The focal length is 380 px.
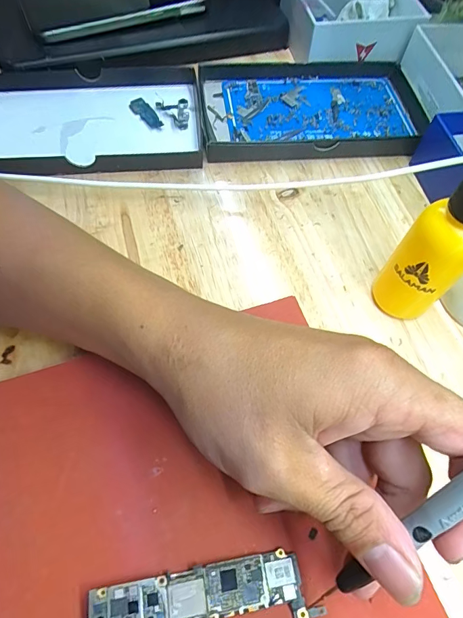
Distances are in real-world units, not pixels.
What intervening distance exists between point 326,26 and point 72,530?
38.3cm

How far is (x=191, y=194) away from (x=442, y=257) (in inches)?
6.54

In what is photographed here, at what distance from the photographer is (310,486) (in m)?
0.13

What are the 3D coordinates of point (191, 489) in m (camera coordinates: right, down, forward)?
(-0.018, 0.084, 0.178)

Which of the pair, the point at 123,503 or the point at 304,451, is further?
the point at 123,503

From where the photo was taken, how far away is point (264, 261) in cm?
24.9

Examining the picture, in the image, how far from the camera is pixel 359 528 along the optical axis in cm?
12.8

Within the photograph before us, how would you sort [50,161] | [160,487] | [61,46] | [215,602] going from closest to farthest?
[215,602]
[160,487]
[50,161]
[61,46]

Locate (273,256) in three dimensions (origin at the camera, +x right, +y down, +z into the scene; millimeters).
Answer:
(27, -34, 252)

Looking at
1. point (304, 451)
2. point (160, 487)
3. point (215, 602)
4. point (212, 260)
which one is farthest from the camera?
point (212, 260)

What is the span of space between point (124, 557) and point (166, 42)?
0.38 metres

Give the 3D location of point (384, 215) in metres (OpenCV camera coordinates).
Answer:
(0.110, -0.067, 0.275)

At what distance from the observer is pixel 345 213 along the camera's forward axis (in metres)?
0.27

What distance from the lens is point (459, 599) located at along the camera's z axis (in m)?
0.17

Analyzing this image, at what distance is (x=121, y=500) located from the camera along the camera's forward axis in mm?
175

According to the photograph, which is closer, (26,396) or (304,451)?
(304,451)

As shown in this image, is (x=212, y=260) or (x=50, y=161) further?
(x=50, y=161)

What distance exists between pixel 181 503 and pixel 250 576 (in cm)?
4.1

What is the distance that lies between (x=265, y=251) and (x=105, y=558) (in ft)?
0.61

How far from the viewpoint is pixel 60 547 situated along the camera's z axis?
0.17 m

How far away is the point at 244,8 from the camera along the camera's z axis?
355mm

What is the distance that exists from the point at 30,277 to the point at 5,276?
0.047ft

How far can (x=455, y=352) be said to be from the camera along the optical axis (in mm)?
224
